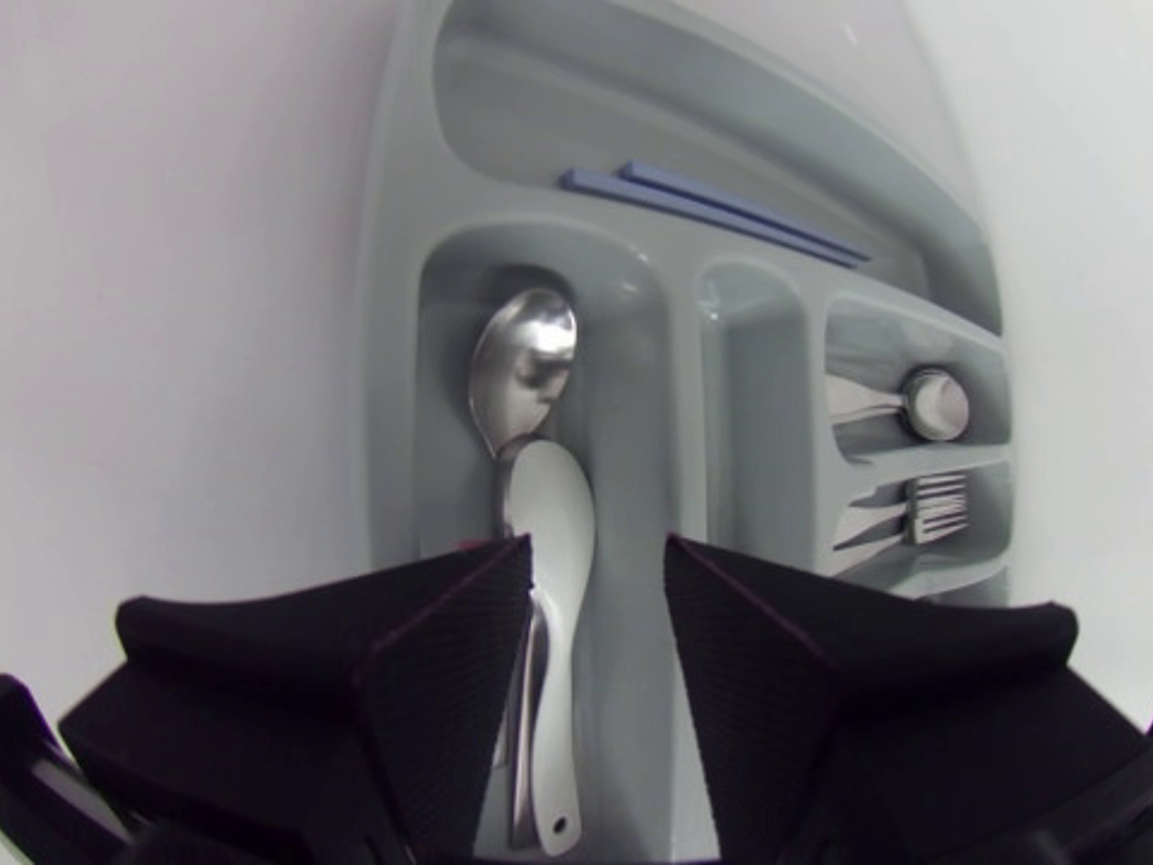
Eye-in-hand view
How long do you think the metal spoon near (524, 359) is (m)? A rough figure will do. 0.04 metres.
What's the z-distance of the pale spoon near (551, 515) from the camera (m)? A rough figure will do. 0.13 metres.
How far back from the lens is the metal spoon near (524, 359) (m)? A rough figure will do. 0.13 metres.
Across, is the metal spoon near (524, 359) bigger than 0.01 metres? Yes.
